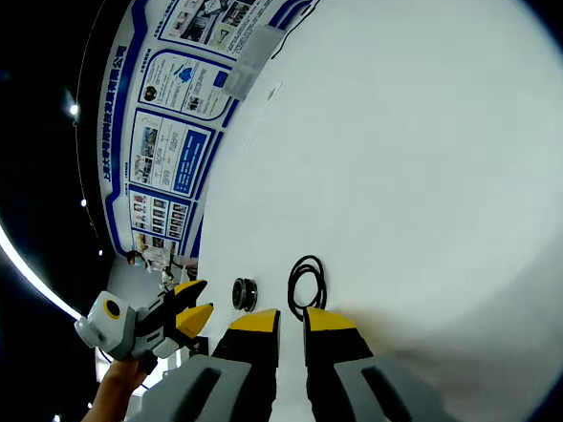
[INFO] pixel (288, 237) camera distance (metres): 0.198
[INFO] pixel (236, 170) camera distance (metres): 0.515
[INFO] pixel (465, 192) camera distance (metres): 0.064
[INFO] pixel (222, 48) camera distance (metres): 1.454
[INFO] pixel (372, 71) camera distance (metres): 0.138
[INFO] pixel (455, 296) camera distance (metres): 0.057
